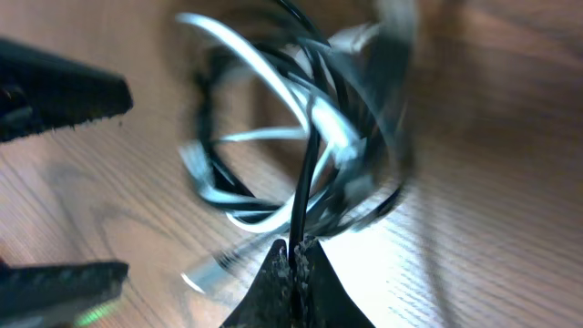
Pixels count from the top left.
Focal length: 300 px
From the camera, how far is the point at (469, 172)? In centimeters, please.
13.0 cm.
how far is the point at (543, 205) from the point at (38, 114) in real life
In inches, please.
7.5 in.
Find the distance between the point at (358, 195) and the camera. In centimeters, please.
15.2 cm.
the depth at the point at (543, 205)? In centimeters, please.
11.9 cm.
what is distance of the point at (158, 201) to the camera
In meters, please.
0.229 m.
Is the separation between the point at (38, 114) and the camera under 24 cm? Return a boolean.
True
